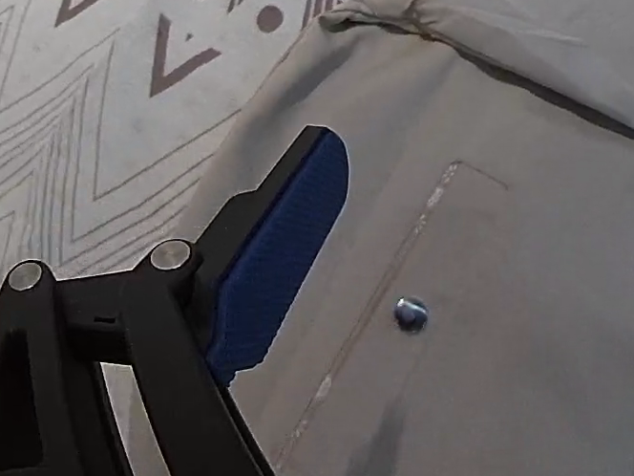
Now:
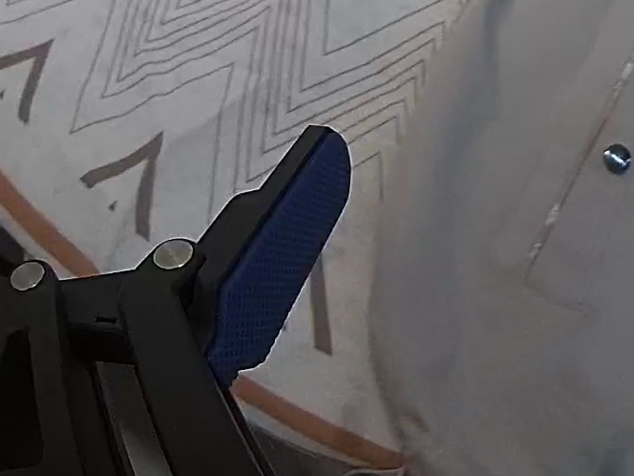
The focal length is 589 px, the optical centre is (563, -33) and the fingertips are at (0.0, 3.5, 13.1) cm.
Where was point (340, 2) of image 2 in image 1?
[112, 136]
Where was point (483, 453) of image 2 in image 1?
out of view
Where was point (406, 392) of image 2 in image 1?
out of view
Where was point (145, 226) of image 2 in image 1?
out of view
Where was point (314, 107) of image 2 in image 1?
[85, 259]
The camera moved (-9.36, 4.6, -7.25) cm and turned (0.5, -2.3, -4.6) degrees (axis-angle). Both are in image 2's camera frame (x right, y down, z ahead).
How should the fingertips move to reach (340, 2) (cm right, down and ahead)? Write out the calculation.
Match in image 1: (112, 136)
Lens distortion: too large to triangulate
Depth ≈ 28.8 cm
Right of the camera ≈ -11.5 cm
Down from the camera ≈ 1.8 cm
Offset = (right, down, depth) - fingertips = (-11.5, 1.8, 28.8) - (0.0, 3.5, 13.1) = (-11.5, -1.7, 15.7) cm
Between the fingers? no
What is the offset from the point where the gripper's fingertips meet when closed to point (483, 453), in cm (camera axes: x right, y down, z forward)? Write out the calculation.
Match in image 1: out of view, so can't triangulate
Depth ≈ 15.8 cm
Right of the camera ≈ -2.9 cm
Down from the camera ≈ 17.6 cm
Offset = (right, down, depth) - fingertips = (-2.9, 17.6, 15.8) - (0.0, 3.5, 13.1) = (-2.9, 14.1, 2.7) cm
Between the fingers? no
